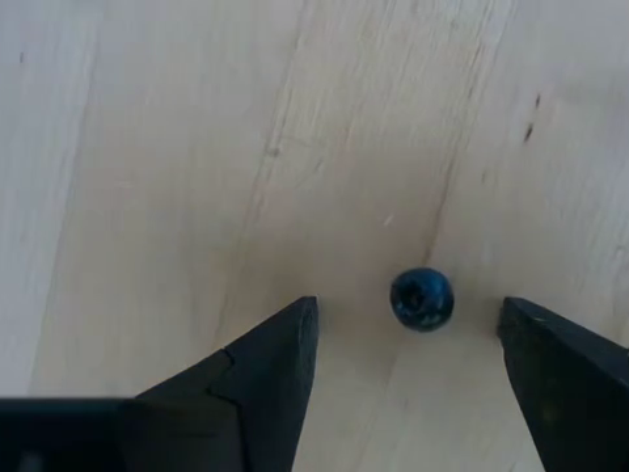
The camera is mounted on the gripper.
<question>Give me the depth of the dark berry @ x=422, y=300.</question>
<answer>about 4.0 inches</answer>
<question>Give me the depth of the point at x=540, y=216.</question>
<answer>about 4.0 inches</answer>
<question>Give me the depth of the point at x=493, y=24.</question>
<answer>about 3.8 inches</answer>
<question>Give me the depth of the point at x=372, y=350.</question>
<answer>about 4.3 inches</answer>
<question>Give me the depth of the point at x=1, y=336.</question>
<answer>about 4.7 inches</answer>
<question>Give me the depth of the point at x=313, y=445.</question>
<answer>about 4.5 inches</answer>
